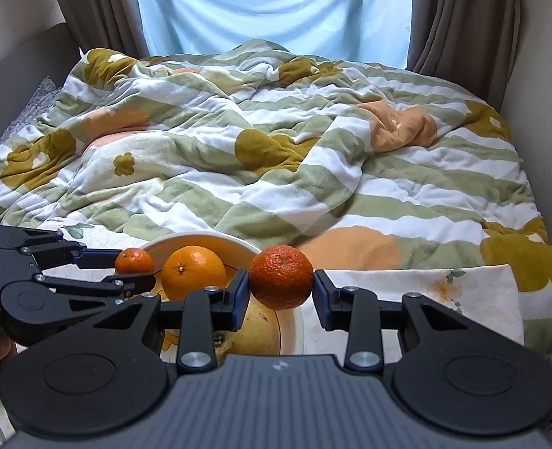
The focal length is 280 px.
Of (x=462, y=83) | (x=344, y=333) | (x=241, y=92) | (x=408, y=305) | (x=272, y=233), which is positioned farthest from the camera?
(x=462, y=83)

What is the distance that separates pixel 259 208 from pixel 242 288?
370 mm

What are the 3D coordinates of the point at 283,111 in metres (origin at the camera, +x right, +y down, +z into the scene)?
(0.020, -0.317, 0.763)

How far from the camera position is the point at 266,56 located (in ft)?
3.018

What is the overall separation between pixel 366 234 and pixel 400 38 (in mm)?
1085

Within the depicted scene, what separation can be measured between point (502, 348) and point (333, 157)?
1.765 ft

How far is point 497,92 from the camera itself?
2.660 ft

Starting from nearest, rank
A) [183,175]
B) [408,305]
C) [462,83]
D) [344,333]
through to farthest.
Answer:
[408,305], [344,333], [183,175], [462,83]

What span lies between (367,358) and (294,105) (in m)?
0.814

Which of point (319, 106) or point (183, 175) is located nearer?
point (183, 175)

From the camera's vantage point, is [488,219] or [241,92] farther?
[241,92]

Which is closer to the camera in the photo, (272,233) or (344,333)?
(344,333)

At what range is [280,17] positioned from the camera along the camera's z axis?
1046mm

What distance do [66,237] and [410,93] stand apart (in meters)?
0.973

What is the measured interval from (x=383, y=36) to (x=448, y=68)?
333 millimetres

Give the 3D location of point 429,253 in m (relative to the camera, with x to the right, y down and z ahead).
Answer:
(0.249, 0.049, 0.420)

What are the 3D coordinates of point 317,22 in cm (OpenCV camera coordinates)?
(18.6, -89.1, 103.3)

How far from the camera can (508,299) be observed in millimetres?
216

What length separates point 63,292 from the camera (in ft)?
0.469

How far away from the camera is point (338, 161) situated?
0.555 m

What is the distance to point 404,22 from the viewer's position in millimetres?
940

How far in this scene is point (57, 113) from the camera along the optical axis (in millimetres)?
775

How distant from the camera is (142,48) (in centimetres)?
111.8
